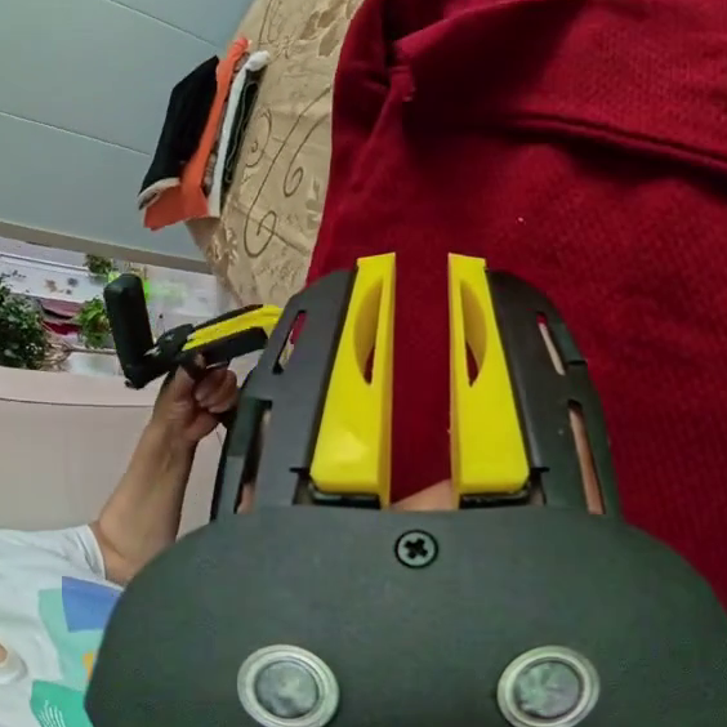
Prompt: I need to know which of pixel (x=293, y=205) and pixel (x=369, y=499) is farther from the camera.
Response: pixel (x=293, y=205)

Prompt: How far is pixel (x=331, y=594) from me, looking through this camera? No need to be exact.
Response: around 5 cm

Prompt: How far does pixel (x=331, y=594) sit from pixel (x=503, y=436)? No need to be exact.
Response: around 4 cm

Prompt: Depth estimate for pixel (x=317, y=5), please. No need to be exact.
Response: around 44 cm

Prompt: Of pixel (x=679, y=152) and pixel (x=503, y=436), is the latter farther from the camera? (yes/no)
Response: no

